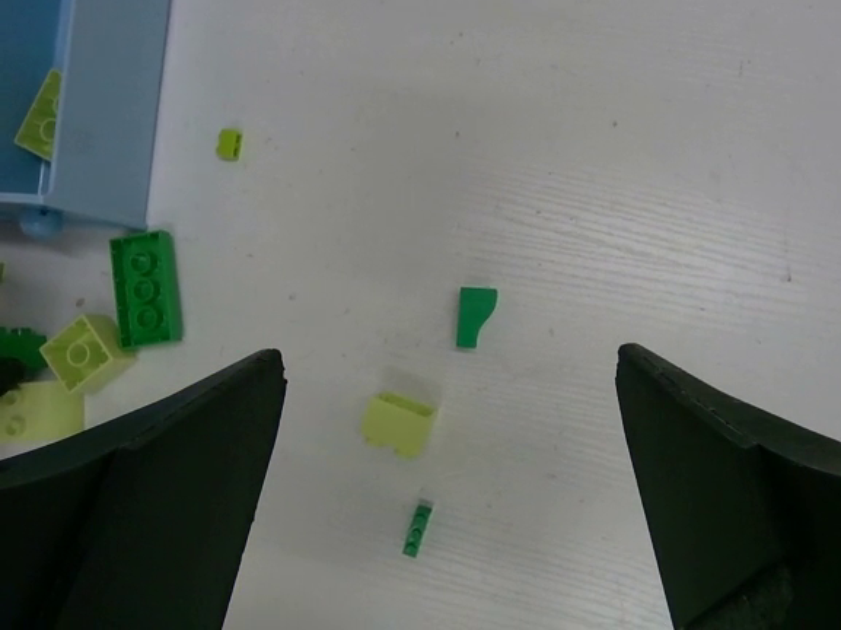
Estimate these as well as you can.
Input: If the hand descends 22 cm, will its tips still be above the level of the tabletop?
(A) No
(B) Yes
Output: (A)
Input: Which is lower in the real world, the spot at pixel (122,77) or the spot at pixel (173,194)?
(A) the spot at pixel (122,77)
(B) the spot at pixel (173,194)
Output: (B)
